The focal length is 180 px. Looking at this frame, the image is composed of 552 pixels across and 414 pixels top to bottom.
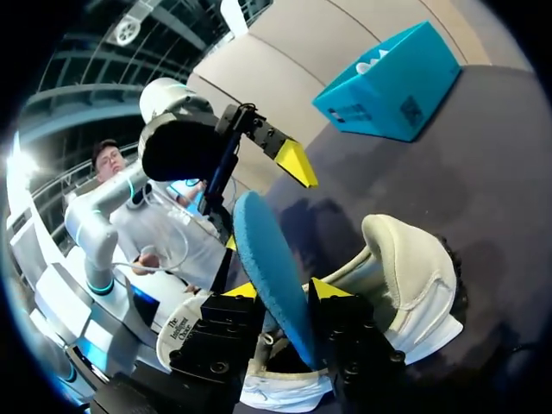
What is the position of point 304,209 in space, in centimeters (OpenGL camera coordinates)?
(4.1, 0.8, -44.1)

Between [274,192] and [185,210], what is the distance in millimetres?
424

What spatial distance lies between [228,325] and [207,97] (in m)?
1.737

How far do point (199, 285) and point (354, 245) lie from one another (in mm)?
808

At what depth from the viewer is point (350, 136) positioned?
1.521 feet

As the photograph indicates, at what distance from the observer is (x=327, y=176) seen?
441mm

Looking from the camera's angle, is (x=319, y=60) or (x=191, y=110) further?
(x=319, y=60)

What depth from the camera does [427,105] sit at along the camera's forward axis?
20.9 centimetres

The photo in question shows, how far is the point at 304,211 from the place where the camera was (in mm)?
435

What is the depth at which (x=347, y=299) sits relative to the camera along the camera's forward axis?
83 mm

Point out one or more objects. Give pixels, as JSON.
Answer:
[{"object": "blue insole", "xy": [267, 260]}]

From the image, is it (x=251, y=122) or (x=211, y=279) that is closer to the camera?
(x=251, y=122)

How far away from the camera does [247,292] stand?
0.095 m

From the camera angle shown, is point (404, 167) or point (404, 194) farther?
point (404, 167)

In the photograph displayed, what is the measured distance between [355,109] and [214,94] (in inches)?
56.66

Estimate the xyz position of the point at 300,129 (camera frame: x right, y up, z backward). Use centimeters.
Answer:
(11.0, 72.3, -147.9)

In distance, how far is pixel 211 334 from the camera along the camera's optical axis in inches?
2.38

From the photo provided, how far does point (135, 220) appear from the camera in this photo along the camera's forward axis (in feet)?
2.043
